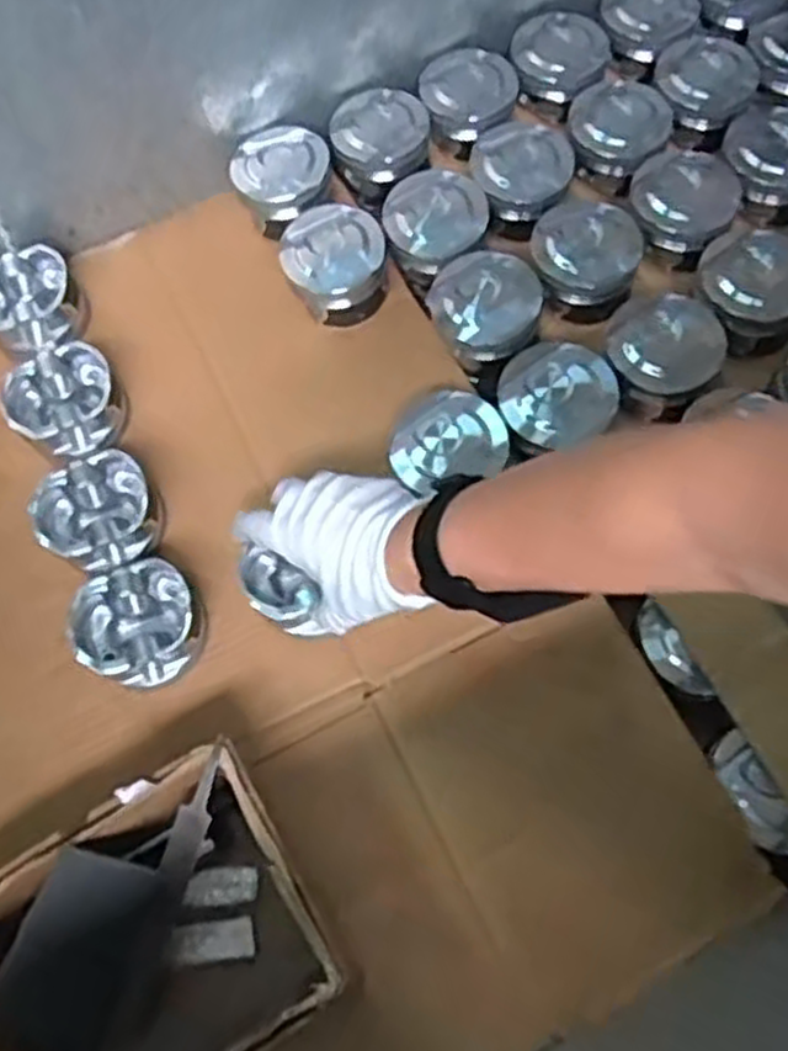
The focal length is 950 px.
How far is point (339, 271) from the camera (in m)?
0.75
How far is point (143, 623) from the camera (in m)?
0.65
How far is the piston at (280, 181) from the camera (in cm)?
81.8
